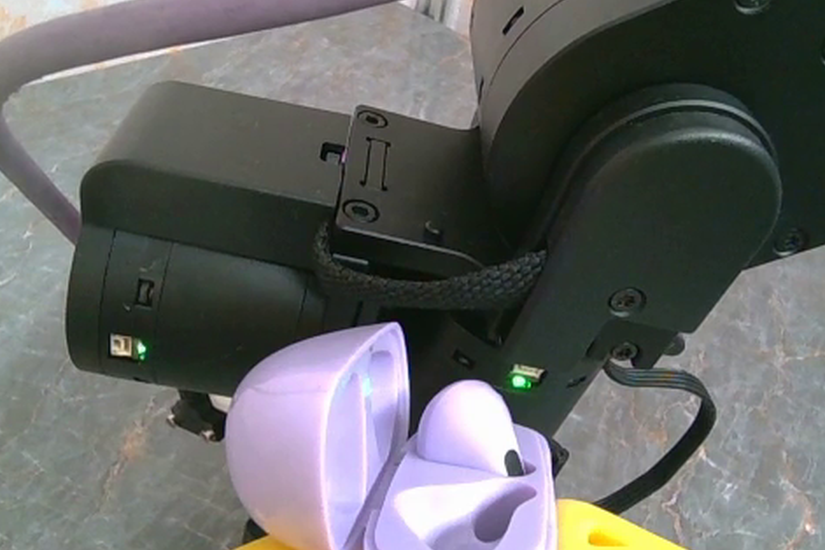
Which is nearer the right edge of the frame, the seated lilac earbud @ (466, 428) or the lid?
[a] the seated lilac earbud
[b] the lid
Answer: [a] the seated lilac earbud
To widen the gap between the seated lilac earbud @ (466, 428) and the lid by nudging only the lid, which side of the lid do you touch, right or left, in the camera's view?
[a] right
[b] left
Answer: [a] right
